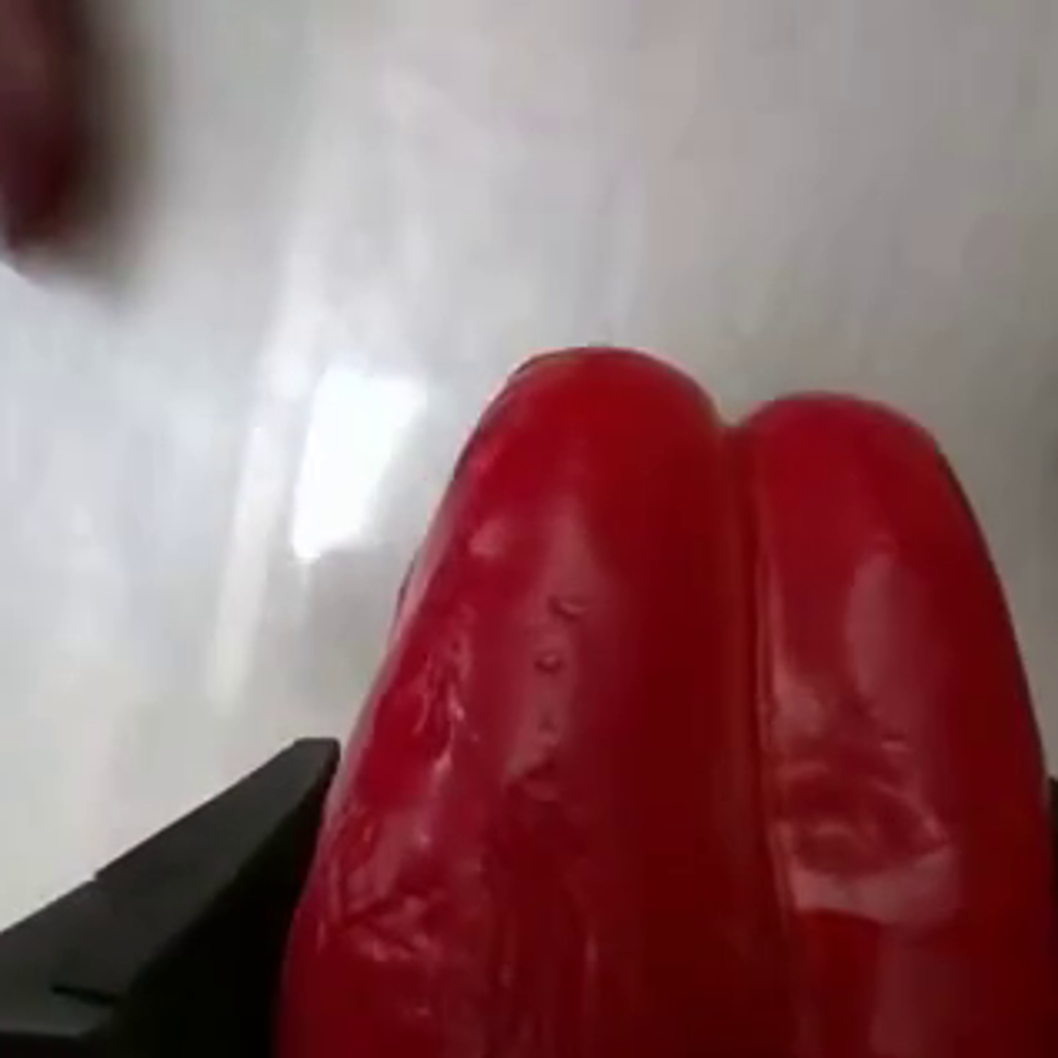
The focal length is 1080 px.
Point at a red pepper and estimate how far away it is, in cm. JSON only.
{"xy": [679, 972], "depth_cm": 6.0}
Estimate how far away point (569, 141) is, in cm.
21.5
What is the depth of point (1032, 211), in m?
0.217
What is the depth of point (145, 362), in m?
0.218
